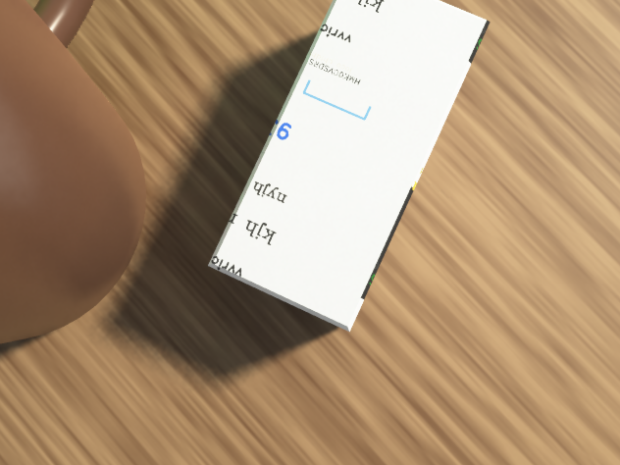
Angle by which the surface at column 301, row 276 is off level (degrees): 0
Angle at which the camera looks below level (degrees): 84
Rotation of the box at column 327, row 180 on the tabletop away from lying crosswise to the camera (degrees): 65
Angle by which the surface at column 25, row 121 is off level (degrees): 90
